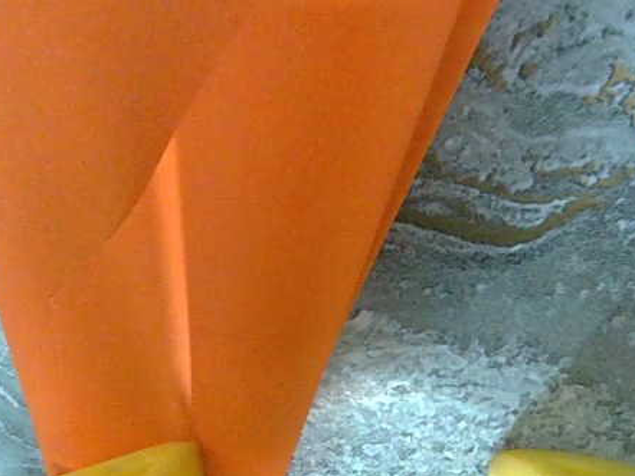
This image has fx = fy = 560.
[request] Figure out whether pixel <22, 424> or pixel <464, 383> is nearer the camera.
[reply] pixel <464, 383>
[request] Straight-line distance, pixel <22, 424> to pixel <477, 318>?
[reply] around 0.087 meters
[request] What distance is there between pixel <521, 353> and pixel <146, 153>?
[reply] around 0.060 meters
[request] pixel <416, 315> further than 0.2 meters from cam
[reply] no
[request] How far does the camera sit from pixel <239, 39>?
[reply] around 0.070 meters
